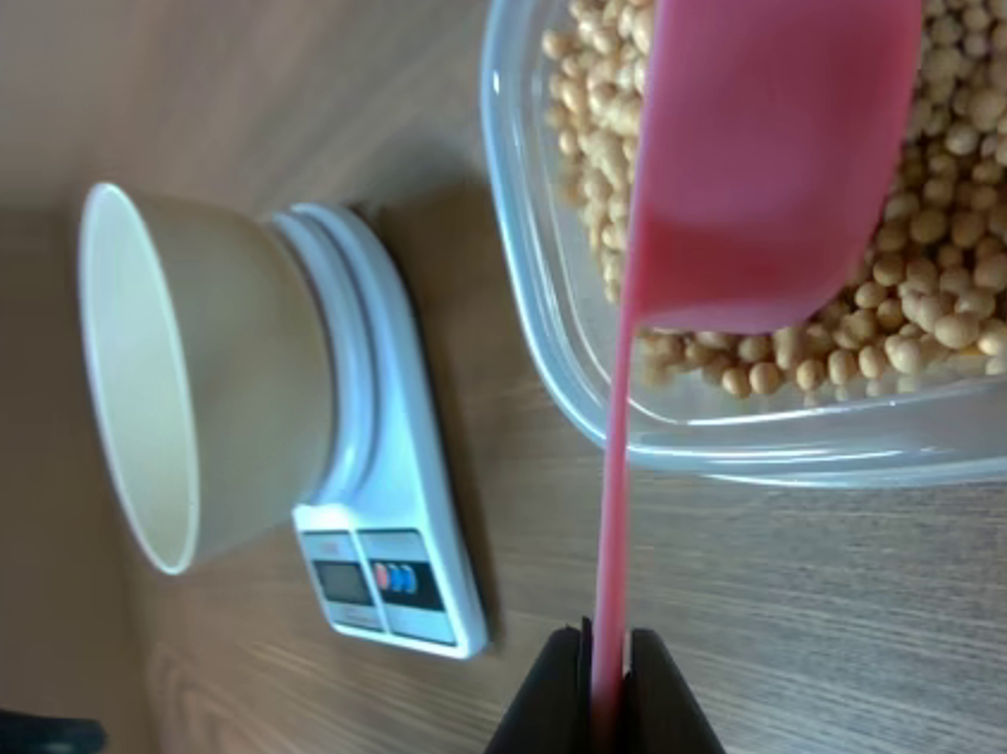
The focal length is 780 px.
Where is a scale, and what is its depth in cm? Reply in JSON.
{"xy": [380, 538], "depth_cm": 36.2}
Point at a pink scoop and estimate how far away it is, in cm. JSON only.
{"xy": [783, 65], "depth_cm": 10.4}
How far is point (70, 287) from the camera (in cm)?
99.0
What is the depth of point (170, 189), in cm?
59.8
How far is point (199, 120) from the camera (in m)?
0.53
